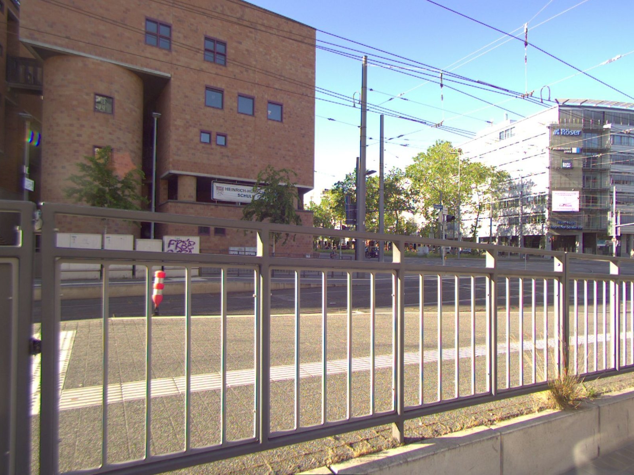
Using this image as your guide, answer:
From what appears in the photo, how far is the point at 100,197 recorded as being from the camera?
21.4 metres

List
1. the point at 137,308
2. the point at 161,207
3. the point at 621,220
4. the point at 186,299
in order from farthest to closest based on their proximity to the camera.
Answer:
the point at 621,220 > the point at 161,207 > the point at 186,299 > the point at 137,308

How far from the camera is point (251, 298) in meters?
9.81

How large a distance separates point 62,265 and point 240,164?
20.4m

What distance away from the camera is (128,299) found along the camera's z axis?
9261 mm

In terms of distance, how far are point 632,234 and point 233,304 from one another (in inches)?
3224

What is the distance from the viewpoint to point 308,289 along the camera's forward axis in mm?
11966

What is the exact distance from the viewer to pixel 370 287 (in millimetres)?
12089

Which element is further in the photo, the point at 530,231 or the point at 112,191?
the point at 530,231

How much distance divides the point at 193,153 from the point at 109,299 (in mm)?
21524

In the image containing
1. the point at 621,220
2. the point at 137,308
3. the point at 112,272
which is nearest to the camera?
the point at 137,308

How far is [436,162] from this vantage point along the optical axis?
65.7 metres

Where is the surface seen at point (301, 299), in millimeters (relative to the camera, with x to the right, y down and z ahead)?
(-386, 1471, 9589)

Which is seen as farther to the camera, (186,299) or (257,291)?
(257,291)

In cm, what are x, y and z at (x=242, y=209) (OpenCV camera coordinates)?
(-492, -177, 2602)

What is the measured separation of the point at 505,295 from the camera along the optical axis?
10741mm

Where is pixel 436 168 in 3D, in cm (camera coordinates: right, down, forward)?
(1976, -1095, 6417)

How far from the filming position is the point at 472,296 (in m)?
10.6

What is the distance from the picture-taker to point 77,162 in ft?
67.7

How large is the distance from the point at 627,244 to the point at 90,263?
81065mm

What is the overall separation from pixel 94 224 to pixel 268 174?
11.6 m

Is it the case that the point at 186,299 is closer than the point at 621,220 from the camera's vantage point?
Yes

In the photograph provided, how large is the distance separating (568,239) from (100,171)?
76369 millimetres
